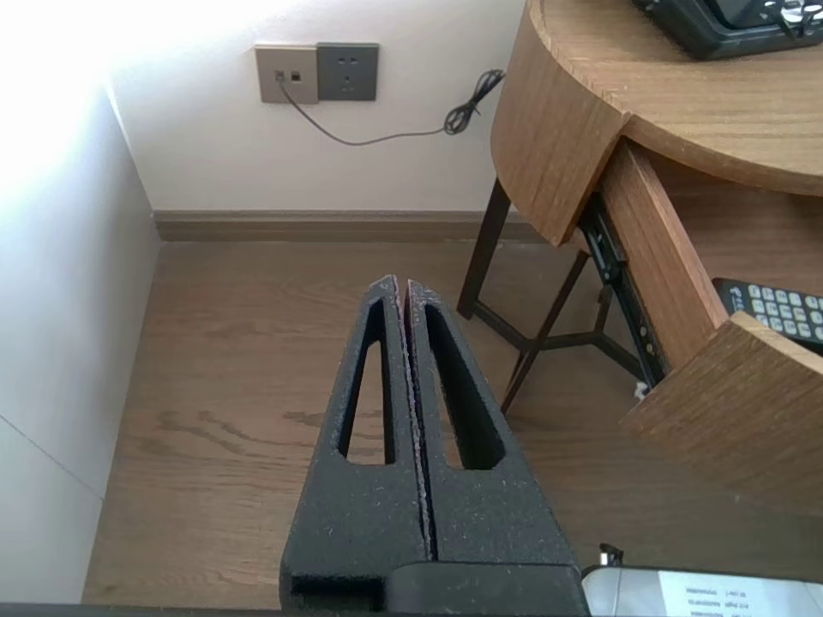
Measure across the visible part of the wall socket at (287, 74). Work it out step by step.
Physical span ≈ 8.6 cm
Endpoints: (258, 74), (317, 74)
Apparent span = 317 - 258 = 59 px
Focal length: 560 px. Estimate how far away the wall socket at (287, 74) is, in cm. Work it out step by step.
Distance = focal length · physical span / apparent span = 560 · 8.6 / 59 = 81.6 cm
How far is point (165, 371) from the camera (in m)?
0.940
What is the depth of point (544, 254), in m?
1.092
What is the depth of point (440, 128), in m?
0.905
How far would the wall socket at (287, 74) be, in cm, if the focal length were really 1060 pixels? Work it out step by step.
Distance = focal length · physical span / apparent span = 1060 · 8.6 / 59 = 154.5 cm
